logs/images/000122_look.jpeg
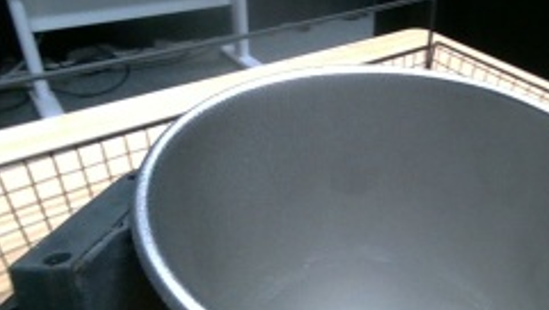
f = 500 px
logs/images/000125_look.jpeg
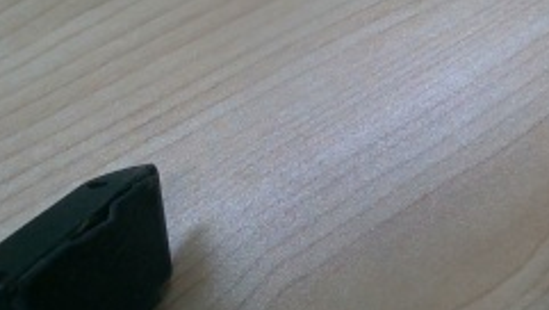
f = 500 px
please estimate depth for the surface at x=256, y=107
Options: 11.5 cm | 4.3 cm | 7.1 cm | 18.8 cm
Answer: 11.5 cm
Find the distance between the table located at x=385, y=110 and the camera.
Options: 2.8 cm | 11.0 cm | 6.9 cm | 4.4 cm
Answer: 11.0 cm
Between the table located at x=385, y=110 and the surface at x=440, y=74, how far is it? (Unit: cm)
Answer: 1.7 cm
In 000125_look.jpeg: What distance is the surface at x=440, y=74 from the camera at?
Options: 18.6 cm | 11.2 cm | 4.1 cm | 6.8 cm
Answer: 11.2 cm
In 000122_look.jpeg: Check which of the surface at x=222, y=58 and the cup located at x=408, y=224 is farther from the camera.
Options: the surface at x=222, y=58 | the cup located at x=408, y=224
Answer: the surface at x=222, y=58
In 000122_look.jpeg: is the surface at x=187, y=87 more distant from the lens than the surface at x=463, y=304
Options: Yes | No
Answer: Yes
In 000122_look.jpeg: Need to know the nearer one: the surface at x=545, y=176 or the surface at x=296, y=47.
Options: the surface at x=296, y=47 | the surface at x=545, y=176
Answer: the surface at x=545, y=176
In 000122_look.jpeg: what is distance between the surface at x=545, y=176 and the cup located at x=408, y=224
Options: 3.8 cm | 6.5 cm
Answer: 3.8 cm
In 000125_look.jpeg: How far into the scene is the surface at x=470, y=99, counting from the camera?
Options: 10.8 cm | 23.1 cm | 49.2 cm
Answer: 10.8 cm
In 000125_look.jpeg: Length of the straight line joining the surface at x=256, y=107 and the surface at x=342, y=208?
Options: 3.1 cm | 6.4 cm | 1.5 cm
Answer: 3.1 cm
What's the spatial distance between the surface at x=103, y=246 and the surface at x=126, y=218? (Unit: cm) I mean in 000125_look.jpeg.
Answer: 0.6 cm
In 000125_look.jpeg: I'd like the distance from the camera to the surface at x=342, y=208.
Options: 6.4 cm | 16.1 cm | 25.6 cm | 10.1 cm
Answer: 10.1 cm
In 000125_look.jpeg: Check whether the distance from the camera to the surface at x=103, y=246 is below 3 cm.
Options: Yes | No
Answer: No
